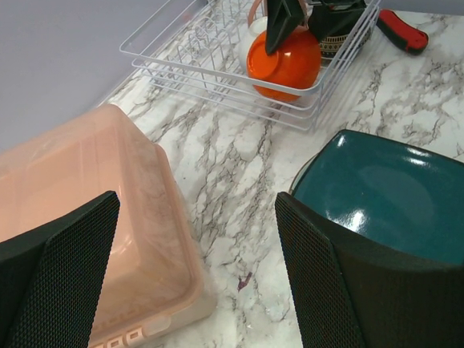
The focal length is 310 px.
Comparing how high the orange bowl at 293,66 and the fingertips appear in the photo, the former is higher.
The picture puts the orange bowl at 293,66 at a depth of 0.416 meters.
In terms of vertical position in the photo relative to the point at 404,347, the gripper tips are further up.
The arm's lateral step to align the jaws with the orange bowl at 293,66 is 0.118 meters to the right.
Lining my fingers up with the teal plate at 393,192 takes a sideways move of 0.224 meters to the right.
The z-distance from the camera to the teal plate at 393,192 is 0.367 meters.
